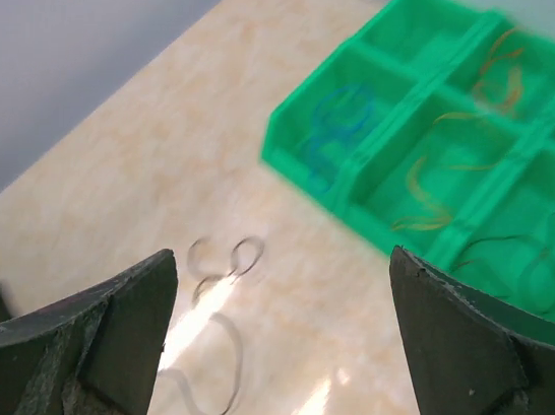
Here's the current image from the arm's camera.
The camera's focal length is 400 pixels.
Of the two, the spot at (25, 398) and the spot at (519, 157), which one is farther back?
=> the spot at (519, 157)
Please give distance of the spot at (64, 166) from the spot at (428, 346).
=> roughly 62.3 cm
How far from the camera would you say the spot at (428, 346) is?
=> The camera is 10.8 cm from the spot at (428, 346).
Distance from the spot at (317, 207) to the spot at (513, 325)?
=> Approximately 40.7 cm.
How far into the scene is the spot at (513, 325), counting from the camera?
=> Looks like 7.9 cm.
